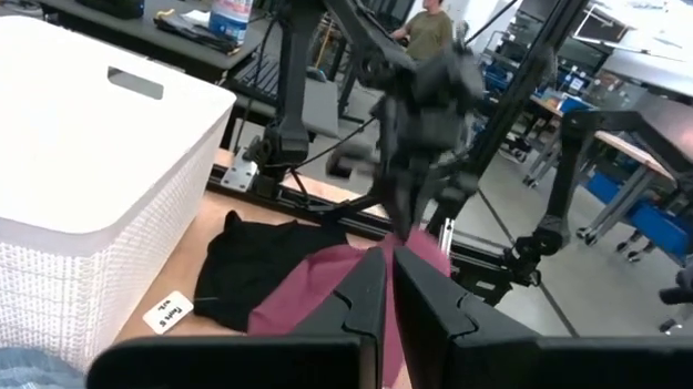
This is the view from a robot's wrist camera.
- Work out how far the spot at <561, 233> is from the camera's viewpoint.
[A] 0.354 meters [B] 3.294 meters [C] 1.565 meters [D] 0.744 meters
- D
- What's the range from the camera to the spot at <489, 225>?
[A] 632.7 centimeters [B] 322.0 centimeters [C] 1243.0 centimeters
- B
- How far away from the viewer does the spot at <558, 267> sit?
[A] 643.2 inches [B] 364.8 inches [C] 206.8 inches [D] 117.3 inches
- D
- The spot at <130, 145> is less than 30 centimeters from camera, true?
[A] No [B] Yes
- A
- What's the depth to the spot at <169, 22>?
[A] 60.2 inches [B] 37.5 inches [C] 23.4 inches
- B
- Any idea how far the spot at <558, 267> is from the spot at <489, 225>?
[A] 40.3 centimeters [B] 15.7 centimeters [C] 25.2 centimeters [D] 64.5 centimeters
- D
